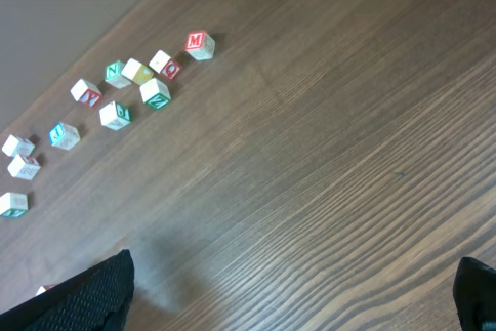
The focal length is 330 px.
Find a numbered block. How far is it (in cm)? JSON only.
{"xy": [200, 43], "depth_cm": 48.4}
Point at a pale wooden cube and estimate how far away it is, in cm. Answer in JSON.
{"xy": [17, 146], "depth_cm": 56.3}
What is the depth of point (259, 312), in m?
0.376
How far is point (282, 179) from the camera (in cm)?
41.3
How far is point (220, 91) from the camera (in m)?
0.483
